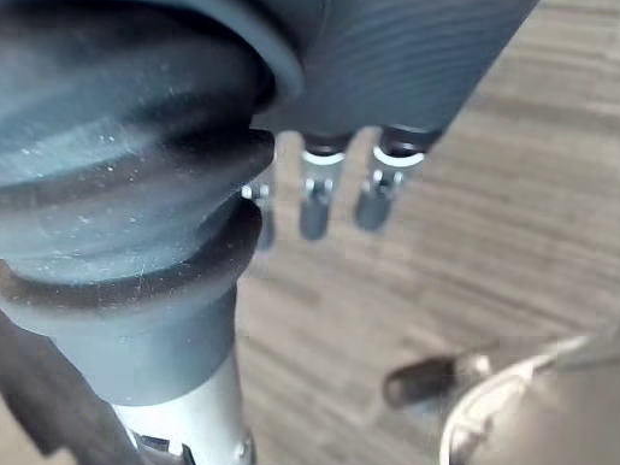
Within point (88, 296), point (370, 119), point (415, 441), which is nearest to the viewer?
point (88, 296)

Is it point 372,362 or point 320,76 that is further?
point 372,362

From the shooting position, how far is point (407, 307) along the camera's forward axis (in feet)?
1.85

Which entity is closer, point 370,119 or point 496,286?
point 370,119

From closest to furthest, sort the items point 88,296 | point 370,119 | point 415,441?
point 88,296 < point 370,119 < point 415,441

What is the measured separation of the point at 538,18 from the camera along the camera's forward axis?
0.57m

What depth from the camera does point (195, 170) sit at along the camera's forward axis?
5.8cm

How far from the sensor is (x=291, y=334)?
2.030 ft

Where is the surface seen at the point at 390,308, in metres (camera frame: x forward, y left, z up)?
(0.571, -0.125, -0.120)

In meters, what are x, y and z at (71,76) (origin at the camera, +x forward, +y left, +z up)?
(0.044, 0.030, 0.020)

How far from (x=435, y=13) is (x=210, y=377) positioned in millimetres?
94

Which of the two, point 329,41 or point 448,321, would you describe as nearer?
point 329,41

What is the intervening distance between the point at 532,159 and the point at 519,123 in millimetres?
57

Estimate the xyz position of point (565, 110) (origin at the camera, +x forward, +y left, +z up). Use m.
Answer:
(0.538, -0.347, 0.166)

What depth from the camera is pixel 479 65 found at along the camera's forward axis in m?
0.08

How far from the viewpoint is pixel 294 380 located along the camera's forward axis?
1.980 ft

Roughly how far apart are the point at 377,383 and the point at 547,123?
17.45 inches

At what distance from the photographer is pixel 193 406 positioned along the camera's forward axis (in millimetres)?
94

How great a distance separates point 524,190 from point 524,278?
12.2cm

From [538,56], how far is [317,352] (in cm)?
54.9

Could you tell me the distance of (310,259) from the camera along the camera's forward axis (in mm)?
632

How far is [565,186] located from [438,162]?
16.3 centimetres

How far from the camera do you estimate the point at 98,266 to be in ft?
0.20
